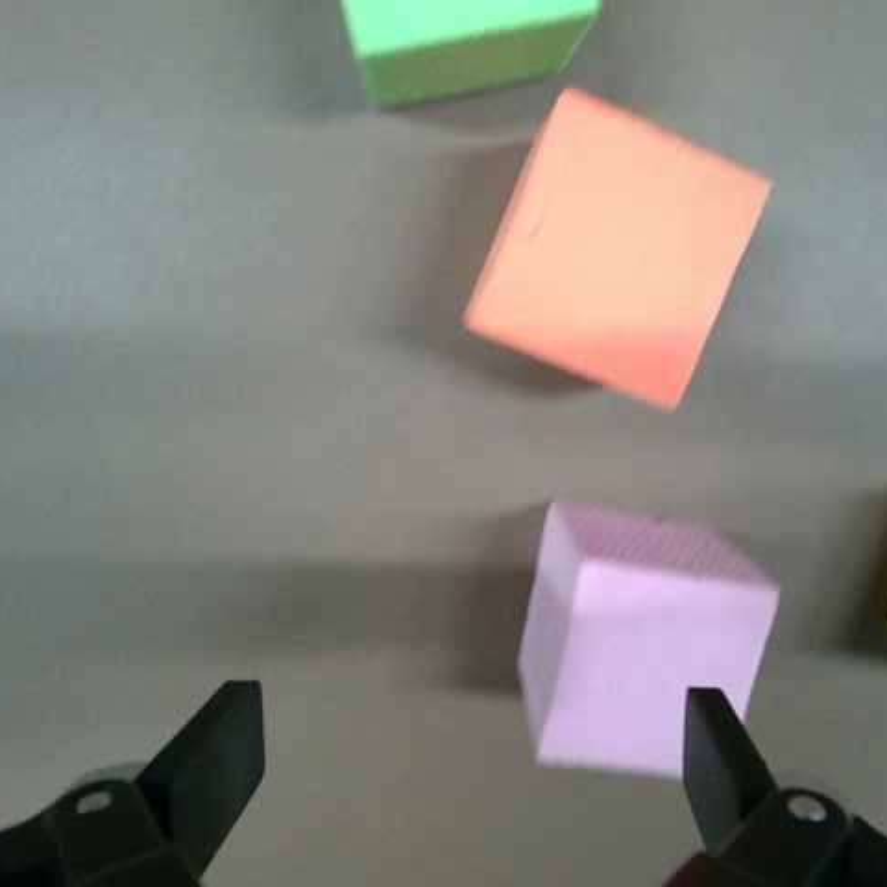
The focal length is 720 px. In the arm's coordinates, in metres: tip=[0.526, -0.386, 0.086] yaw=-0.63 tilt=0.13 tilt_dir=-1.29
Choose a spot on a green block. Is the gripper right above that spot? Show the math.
Green block: at (422, 50)
Going straight down, the gripper lands at: (464, 581)
Gap right in the picture ≈ -0.007 m
Gap up in the picture ≈ 0.157 m
Picture right, in the arm's axes = (cos(yaw), sin(yaw)) = (cos(-0.63), sin(-0.63)) = (0.808, -0.589)
Picture up, in the arm's axes = (-sin(yaw), cos(yaw)) = (0.589, 0.808)
Move = gap right · picture right + gap up · picture up = -0.007 · (0.808, -0.589) + 0.157 · (0.589, 0.808) = (0.087, 0.131) m
Target = tip + move = (0.526, -0.386) + (0.087, 0.131) = (0.613, -0.255) m
Distance to move = √(0.087² + 0.131²) = 0.157 m
Lined up (within 0.02 m)? 0.157 ≥ 0.02, so no
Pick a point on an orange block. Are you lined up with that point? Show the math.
Orange block: at (627, 230)
Going straight down, the gripper lands at: (464, 581)
Gap right in the picture ≈ 0.044 m
Gap up in the picture ≈ 0.113 m
Picture right, in the arm's axes = (cos(yaw), sin(yaw)) = (cos(-0.63), sin(-0.63)) = (0.808, -0.589)
Picture up, in the arm's axes = (-sin(yaw), cos(yaw)) = (0.589, 0.808)
Move = gap right · picture right + gap up · picture up = 0.044 · (0.808, -0.589) + 0.113 · (0.589, 0.808) = (0.102, 0.065) m
Target = tip + move = (0.526, -0.386) + (0.102, 0.065) = (0.628, -0.321) m
Distance to move = √(0.102² + 0.065²) = 0.121 m
Lined up (within 0.02 m)? 0.121 ≥ 0.02, so no
